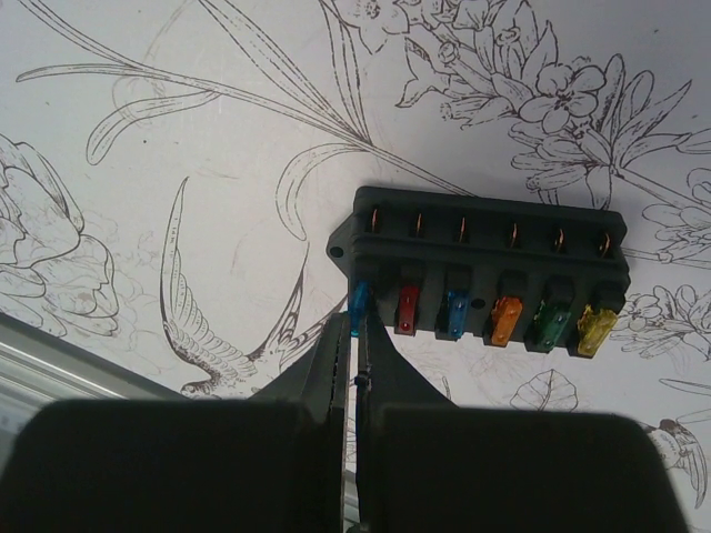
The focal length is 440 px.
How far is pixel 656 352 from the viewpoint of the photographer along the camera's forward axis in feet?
0.64

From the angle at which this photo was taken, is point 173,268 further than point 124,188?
Yes

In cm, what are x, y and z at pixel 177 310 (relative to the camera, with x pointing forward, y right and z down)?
(22.2, -9.3, 2.1)

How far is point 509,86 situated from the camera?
130 millimetres

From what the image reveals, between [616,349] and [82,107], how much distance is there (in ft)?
0.78

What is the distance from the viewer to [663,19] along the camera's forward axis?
4.50 inches

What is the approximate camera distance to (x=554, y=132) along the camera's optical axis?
137mm

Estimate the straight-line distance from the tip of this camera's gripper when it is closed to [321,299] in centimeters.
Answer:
5.5

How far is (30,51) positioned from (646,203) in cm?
21.4

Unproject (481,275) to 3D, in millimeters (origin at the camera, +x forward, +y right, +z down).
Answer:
(144, 40, 2)

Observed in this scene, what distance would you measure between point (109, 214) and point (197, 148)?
5.9 centimetres

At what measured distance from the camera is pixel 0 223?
20.0 centimetres

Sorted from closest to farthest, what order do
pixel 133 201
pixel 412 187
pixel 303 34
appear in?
pixel 303 34, pixel 412 187, pixel 133 201

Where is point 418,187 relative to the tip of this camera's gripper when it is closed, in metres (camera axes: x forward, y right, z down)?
(0.008, 0.027, -0.047)

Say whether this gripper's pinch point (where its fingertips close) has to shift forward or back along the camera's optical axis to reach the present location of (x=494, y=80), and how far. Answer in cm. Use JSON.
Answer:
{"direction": "back", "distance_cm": 1.9}

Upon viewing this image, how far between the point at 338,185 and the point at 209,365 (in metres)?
0.15

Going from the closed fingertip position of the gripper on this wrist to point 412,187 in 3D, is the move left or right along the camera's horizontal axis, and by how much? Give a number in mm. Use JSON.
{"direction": "right", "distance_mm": 25}

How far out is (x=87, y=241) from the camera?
0.654 feet

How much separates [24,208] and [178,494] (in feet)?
0.71

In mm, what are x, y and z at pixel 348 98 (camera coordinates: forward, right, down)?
(140, -3, -55)

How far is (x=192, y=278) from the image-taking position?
0.20m

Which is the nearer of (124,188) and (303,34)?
(303,34)

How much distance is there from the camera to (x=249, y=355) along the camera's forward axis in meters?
0.24

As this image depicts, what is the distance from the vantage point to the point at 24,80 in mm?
152

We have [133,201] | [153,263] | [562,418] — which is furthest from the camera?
[153,263]

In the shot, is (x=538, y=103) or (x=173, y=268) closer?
(x=538, y=103)

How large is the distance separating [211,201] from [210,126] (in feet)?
0.11
